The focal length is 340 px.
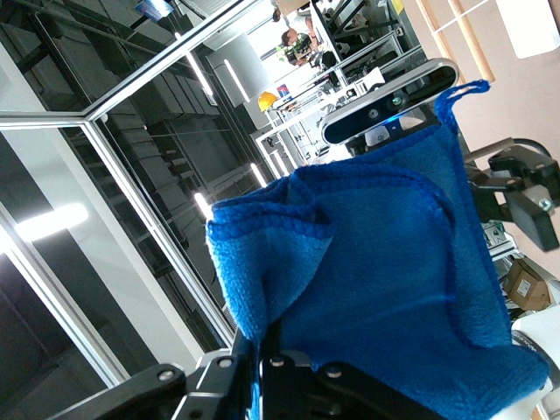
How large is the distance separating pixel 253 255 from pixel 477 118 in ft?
3.506

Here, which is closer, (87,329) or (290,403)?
(290,403)

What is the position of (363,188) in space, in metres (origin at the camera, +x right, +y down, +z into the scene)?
(0.034, -0.009, 0.140)

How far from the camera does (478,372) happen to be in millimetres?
137

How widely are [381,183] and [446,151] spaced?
0.035 m

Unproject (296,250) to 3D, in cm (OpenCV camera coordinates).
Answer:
(0.5, 1.5, 12.9)

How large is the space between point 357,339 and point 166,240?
125.0cm

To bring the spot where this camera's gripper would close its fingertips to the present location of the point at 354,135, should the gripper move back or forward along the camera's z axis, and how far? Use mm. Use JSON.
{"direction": "forward", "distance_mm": 100}

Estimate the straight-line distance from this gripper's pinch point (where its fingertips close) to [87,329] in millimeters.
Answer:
838

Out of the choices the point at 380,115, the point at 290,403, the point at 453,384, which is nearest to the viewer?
the point at 290,403

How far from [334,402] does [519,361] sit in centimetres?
9.0

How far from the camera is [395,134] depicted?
10.07 inches

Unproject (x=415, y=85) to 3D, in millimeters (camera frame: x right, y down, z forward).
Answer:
(97, -92, 245)

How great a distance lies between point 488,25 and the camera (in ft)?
2.259

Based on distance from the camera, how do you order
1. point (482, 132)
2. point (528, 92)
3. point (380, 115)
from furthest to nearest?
1. point (482, 132)
2. point (528, 92)
3. point (380, 115)

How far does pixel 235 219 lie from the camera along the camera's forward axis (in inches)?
4.72

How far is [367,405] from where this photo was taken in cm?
9.3

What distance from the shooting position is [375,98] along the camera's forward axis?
9.88 inches

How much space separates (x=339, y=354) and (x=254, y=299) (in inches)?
1.85

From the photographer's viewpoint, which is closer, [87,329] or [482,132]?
[87,329]

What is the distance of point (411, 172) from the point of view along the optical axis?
0.140 meters

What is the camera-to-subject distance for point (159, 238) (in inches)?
50.74

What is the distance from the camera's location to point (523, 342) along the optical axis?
1.962ft

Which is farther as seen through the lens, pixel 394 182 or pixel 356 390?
pixel 394 182

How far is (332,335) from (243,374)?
44 millimetres

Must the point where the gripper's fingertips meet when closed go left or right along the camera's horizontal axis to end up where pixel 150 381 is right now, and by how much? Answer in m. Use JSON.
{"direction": "left", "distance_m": 0.030}

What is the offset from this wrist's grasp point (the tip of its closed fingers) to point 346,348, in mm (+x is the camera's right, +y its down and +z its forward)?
(38, -1, -20)
